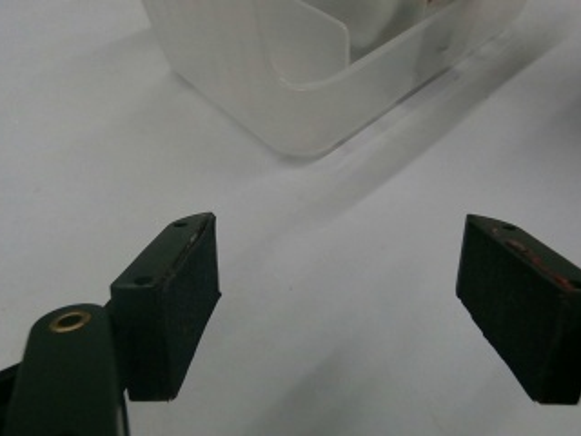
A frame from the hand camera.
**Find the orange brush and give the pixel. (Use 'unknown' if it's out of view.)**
unknown

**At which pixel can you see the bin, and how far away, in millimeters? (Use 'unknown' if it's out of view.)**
<316, 93>, 159mm

